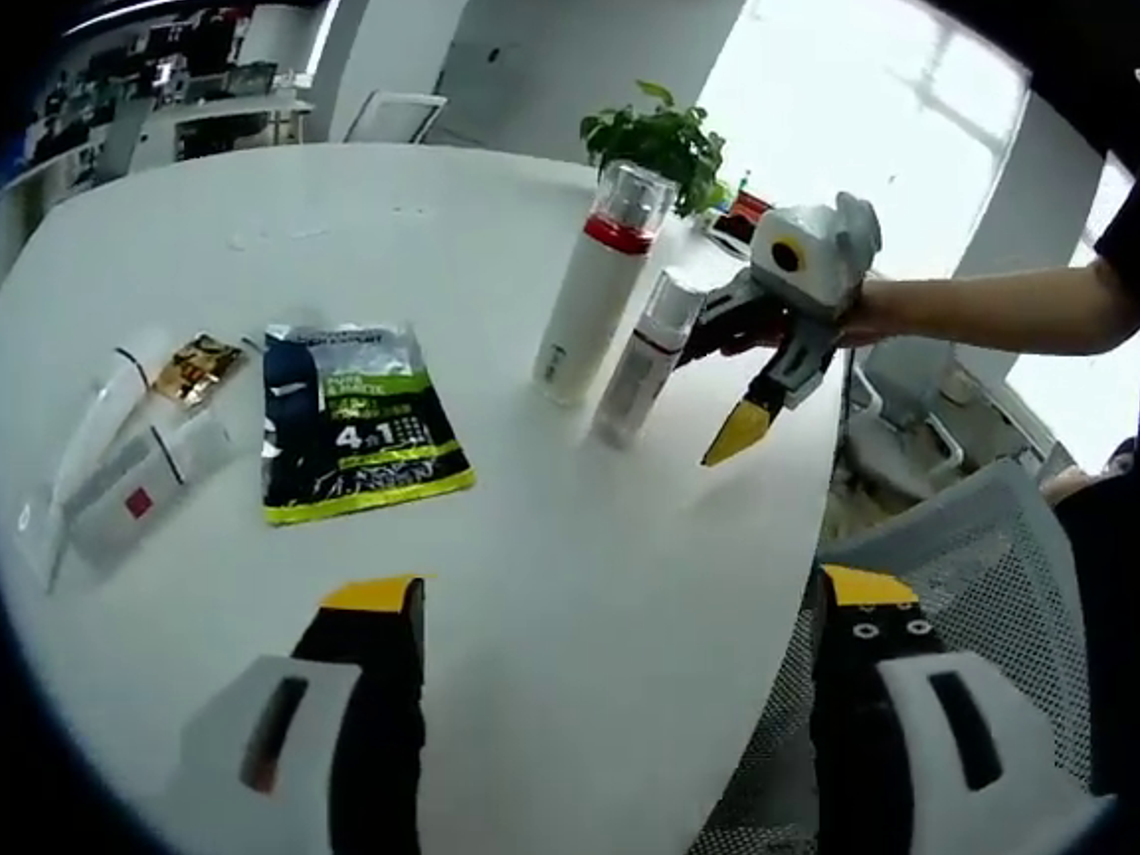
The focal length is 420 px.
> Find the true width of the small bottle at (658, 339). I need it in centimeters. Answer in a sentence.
The small bottle at (658, 339) measures 2.9 cm across.
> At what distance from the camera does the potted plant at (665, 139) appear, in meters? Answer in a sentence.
The camera sees the potted plant at (665, 139) at a depth of 0.835 m.
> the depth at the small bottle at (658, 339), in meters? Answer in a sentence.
The camera sees the small bottle at (658, 339) at a depth of 0.237 m.
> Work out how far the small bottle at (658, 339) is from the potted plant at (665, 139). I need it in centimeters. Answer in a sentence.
Going straight from the small bottle at (658, 339) to the potted plant at (665, 139) covers 80.9 cm.
